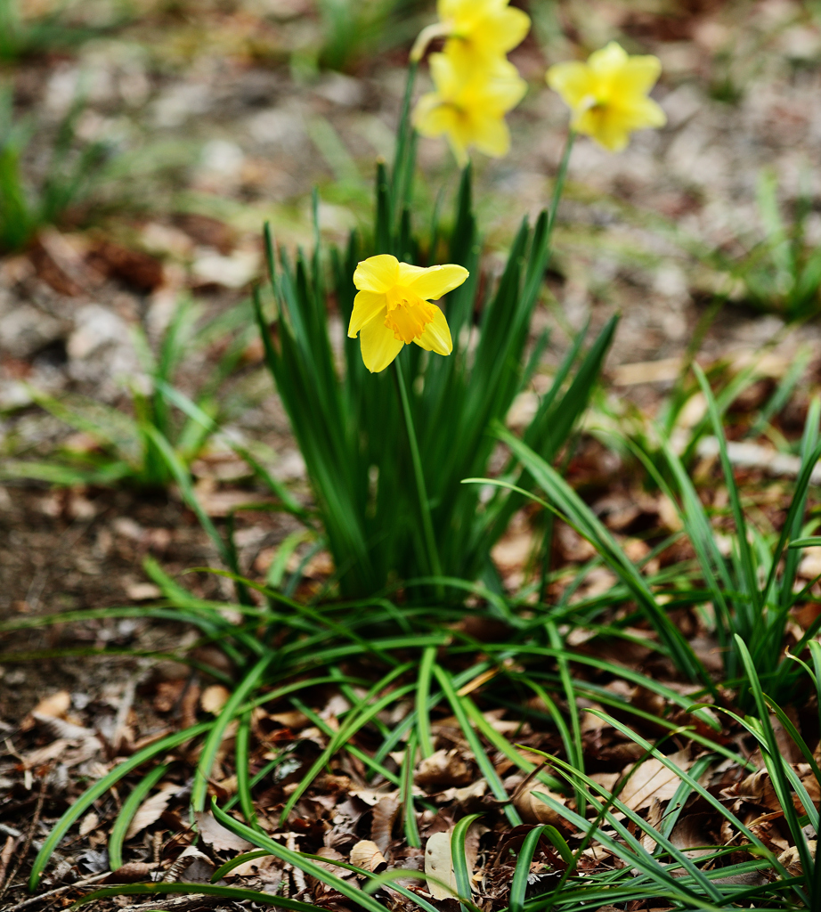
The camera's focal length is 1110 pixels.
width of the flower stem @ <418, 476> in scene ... 5 mm
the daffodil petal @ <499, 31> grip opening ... 25 mm
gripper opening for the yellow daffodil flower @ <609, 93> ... 78 mm
